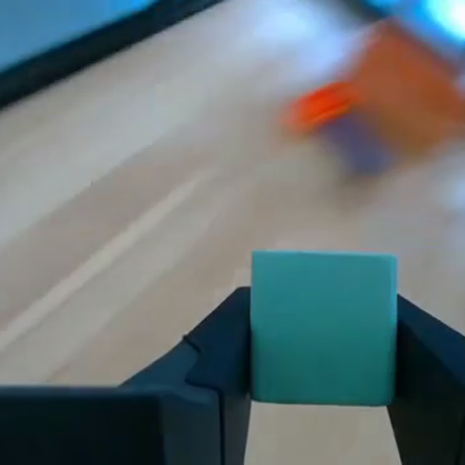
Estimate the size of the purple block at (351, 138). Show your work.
Actual size ~ 7.6 cm
Edge pixels: (335, 120), (381, 171)
Apparent size = sqrt((381 - 335)**2 + (171 - 120)**2) = 69 px
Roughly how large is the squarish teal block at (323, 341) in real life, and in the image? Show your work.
Actual size ~ 3.0 cm
Edge pixels: (323, 252), (323, 403)
Apparent size = 403 - 252 = 151 px
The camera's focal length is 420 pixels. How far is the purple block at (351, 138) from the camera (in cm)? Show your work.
Depth = focal length * actual size / apparent size = 420 * 7.6 / 69 = 46.3 cm
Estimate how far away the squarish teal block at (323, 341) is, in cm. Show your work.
Depth = focal length * actual size / apparent size = 420 * 3.0 / 151 = 8.3 cm
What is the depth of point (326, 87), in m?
0.468
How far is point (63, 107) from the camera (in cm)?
37.6
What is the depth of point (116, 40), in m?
0.423
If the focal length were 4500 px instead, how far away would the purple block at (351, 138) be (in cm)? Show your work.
Depth = focal length * actual size / apparent size = 4500 * 7.6 / 69 = 495.7 cm
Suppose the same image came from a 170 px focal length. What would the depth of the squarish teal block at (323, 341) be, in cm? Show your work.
Depth = focal length * actual size / apparent size = 170 * 3.0 / 151 = 3.4 cm
